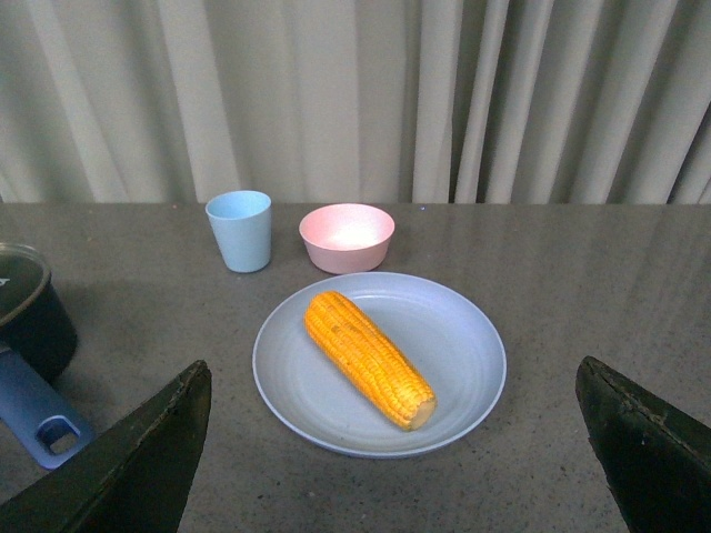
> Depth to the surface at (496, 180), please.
69.3cm
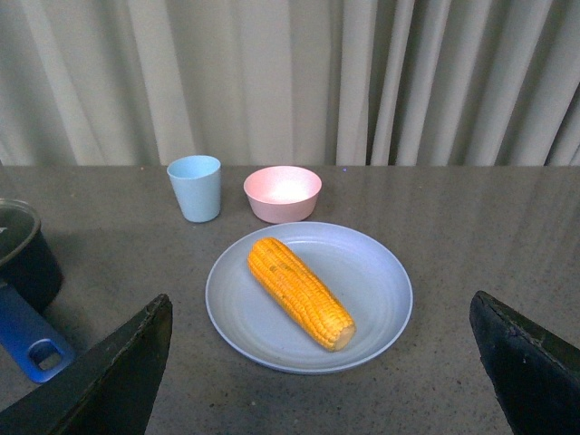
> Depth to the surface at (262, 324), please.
38.0cm
